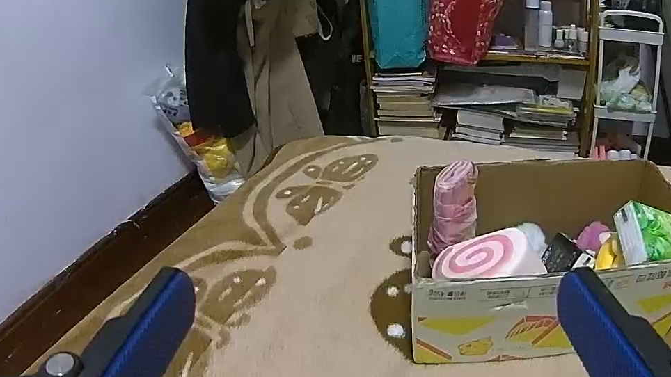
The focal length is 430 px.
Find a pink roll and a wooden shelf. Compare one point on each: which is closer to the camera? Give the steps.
Pink roll: pixel (454, 205), depth: about 32.5 cm
Wooden shelf: pixel (534, 58), depth: about 115.9 cm
Depths: 32.5 < 115.9
Closer: pink roll
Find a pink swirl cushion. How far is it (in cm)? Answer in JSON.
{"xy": [481, 259], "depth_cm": 30.2}
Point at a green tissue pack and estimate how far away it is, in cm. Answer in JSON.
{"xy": [655, 233], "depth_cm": 27.1}
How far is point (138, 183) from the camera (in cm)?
120.9
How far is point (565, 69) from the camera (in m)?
1.212
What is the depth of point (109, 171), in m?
1.103
